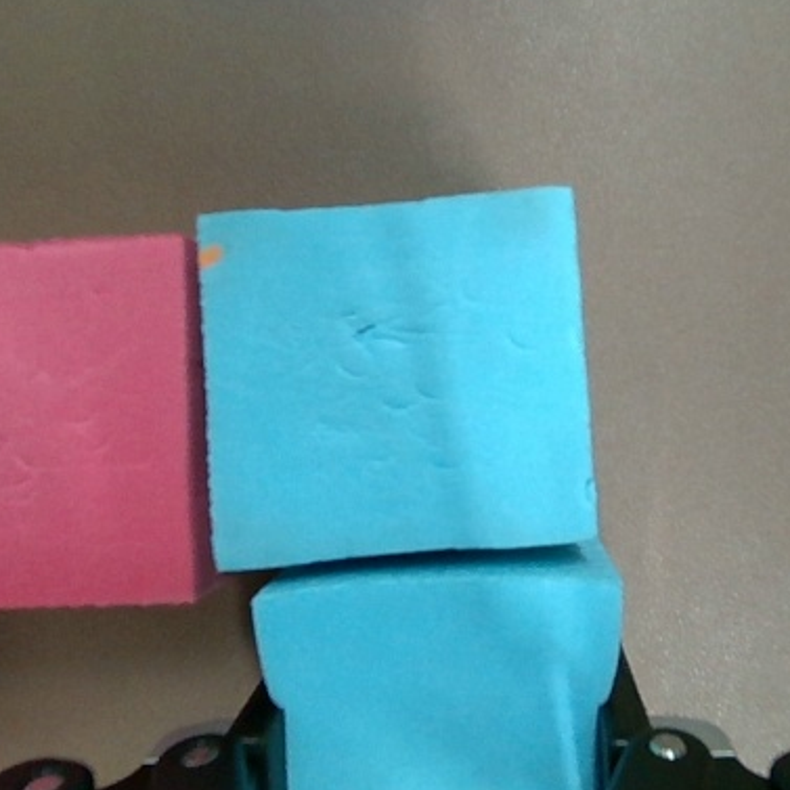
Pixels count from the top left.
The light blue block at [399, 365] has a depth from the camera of 5.1 inches.
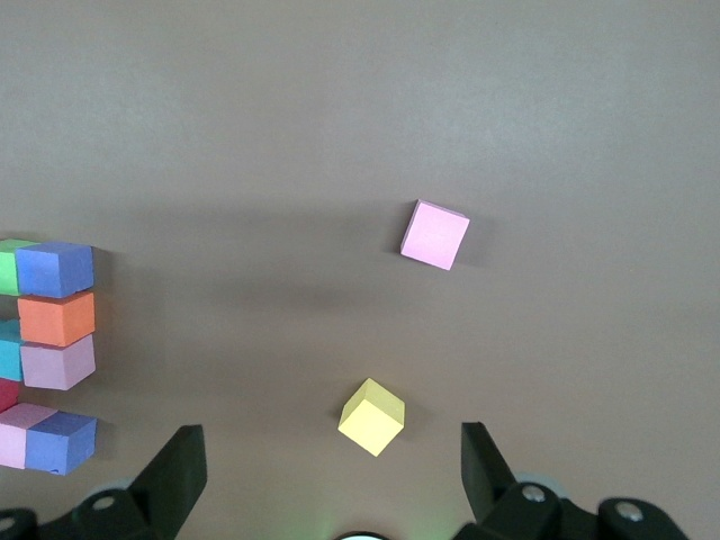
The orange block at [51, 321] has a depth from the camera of 22.2 inches.
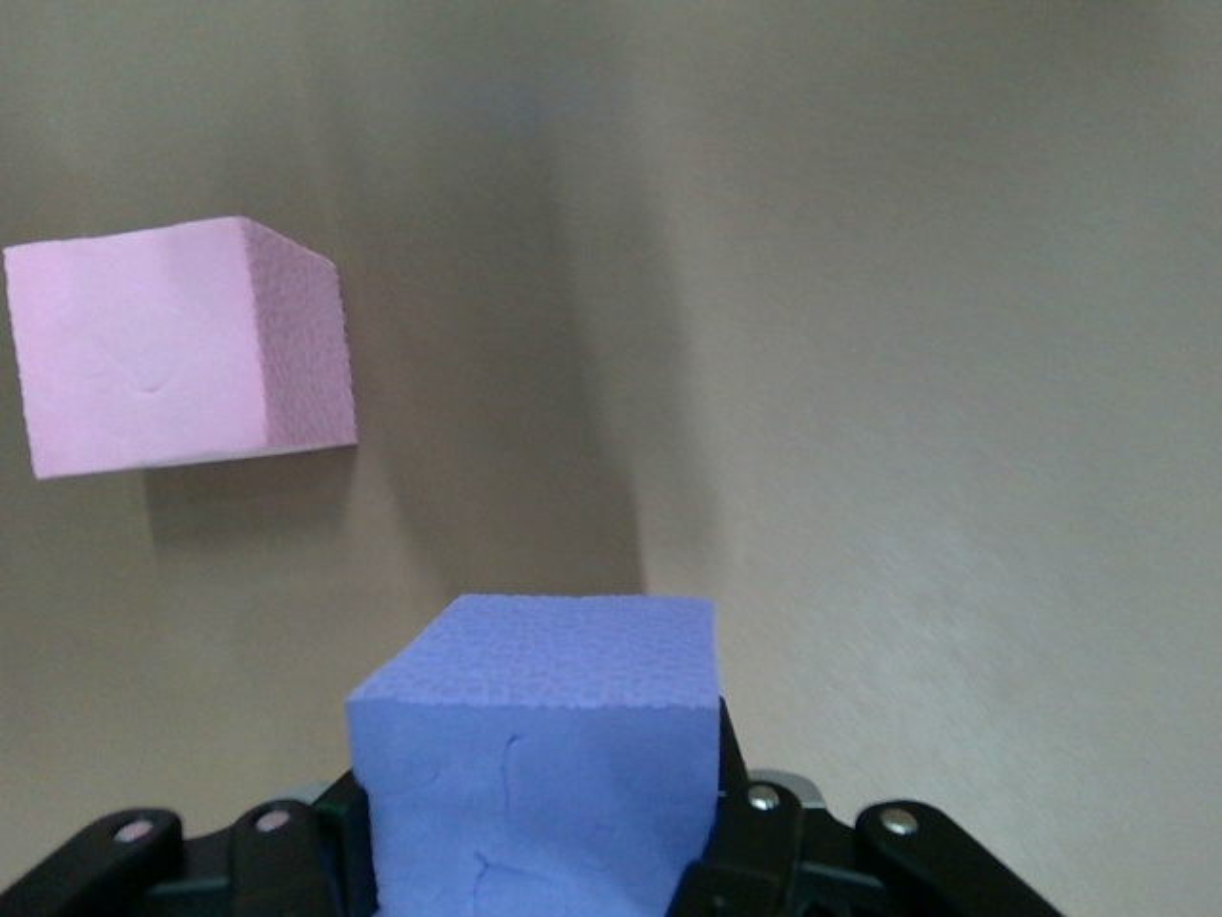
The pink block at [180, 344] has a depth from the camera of 7.2 inches.
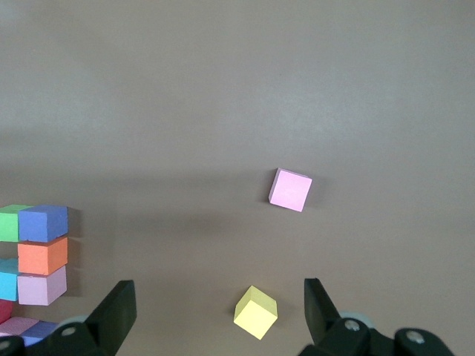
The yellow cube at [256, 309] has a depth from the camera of 21.5 inches.
